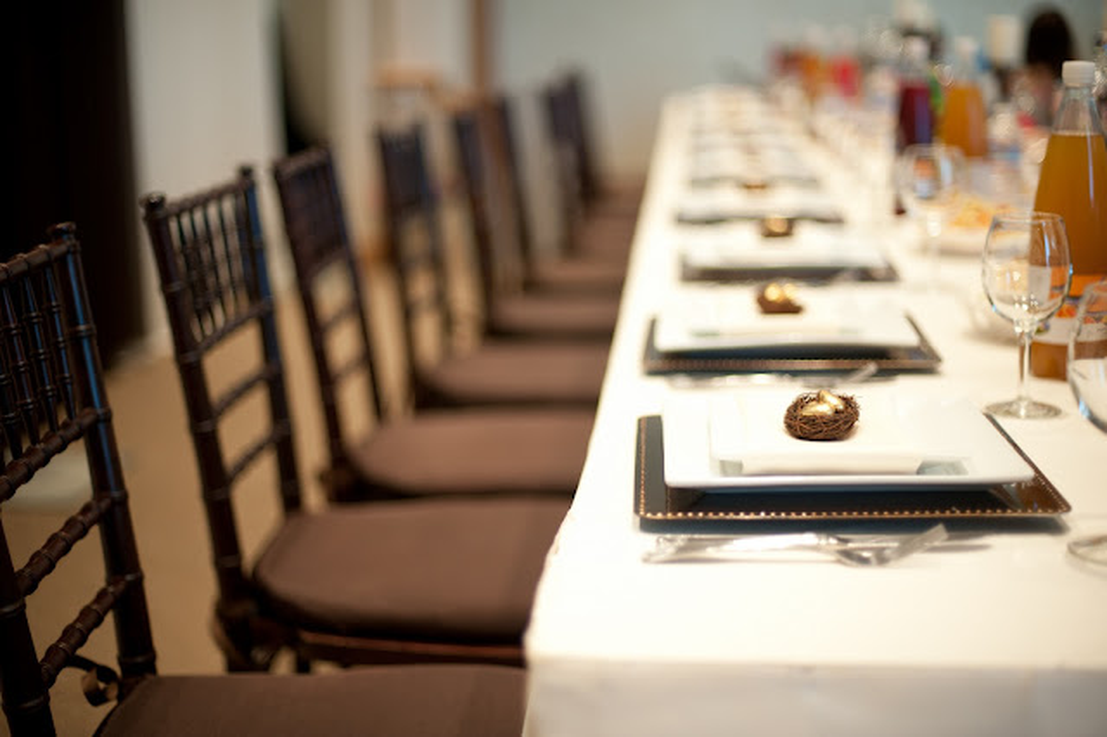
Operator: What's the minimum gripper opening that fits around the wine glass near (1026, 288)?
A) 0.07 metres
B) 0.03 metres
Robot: A
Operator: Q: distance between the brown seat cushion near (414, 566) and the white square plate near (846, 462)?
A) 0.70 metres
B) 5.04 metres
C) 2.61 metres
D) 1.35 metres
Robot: A
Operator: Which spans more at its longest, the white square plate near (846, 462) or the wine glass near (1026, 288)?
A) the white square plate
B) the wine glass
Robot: A
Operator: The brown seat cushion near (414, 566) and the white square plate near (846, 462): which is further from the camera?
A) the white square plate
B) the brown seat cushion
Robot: B
